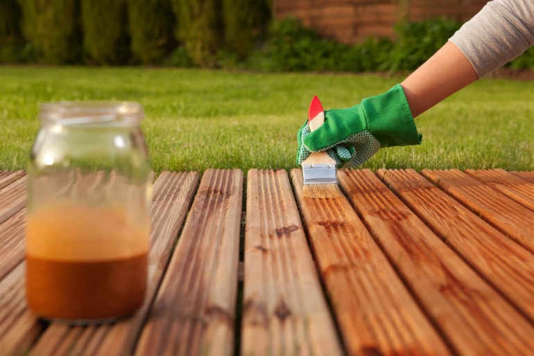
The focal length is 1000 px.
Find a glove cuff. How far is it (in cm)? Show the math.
Location: (391, 118)
Edge pixels: (376, 95), (407, 144)
Size in the image = √((407 − 376)² + (144 − 95)²) = 58 px
Physical size ≈ 8.0 cm
Depth = focal length × physical size ÷ size in the image = 1000 × 8.0 ÷ 58 = 137.9 cm
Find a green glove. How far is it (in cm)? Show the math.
Location: (360, 129)
Edge pixels: (298, 150), (410, 114)
Size in the image = √((410 − 298)² + (150 − 114)²) = 118 px
Physical size ≈ 16.5 cm
Depth = focal length × physical size ÷ size in the image = 1000 × 16.5 ÷ 118 = 139.8 cm
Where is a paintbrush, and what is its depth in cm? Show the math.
Location: (318, 161)
Edge pixels: (315, 95), (320, 197)
Size in the image = √((320 − 315)² + (197 − 95)²) = 102 px
Physical size ≈ 14.3 cm
Depth = focal length × physical size ÷ size in the image = 1000 × 14.3 ÷ 102 = 140.2 cm
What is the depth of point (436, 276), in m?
1.054
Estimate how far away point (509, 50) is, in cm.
144.7
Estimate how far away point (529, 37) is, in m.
1.437
